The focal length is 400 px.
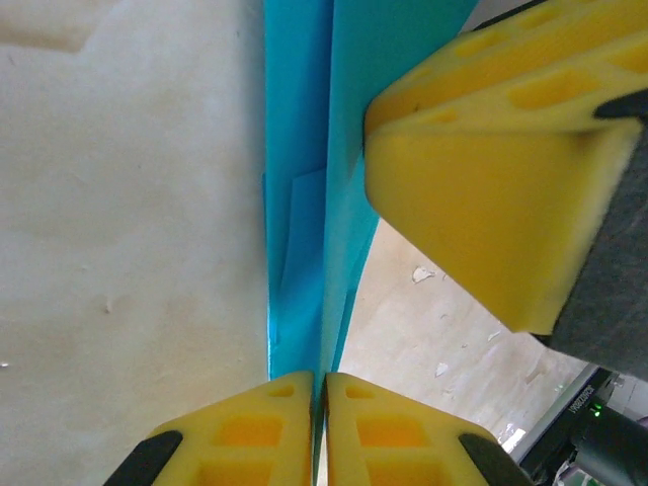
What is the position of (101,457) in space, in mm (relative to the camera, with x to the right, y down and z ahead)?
(-42, 41, 77)

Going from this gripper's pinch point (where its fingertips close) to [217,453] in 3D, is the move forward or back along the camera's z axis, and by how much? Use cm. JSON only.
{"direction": "back", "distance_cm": 3.5}

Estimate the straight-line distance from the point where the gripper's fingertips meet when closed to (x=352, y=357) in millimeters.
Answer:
27

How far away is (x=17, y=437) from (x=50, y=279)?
2.9 centimetres

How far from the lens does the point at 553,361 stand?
26.7 centimetres

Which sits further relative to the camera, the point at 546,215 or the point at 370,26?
the point at 370,26

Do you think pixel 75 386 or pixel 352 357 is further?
pixel 352 357

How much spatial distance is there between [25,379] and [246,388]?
46mm

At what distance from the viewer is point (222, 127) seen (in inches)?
2.77

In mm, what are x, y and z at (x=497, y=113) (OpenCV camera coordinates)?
(25, -18, 54)

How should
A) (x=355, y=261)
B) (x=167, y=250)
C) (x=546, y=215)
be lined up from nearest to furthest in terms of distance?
(x=546, y=215) → (x=167, y=250) → (x=355, y=261)

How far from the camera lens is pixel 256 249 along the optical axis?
0.275 ft

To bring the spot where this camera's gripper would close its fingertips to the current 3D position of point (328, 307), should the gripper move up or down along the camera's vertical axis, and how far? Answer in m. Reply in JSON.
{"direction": "up", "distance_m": 0.020}

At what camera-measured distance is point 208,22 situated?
0.06 meters

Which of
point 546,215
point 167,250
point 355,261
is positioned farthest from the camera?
point 355,261

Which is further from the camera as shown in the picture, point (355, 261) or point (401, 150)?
point (355, 261)

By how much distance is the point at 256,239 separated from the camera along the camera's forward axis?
0.08 metres

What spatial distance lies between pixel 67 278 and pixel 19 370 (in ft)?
0.05

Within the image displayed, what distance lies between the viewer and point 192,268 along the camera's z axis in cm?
7.6

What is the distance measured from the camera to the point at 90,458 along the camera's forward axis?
76 millimetres

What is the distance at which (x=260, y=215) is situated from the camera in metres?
0.08

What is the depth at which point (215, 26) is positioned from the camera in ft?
0.21

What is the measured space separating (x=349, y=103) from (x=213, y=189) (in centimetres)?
3.2

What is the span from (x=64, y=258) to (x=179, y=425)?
0.03 m

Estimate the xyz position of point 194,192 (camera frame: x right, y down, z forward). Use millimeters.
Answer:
(-22, -10, 71)

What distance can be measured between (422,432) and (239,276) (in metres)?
0.04

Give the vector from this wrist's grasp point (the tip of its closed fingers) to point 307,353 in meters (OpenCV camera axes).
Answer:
(-0.003, -0.007, 0.008)
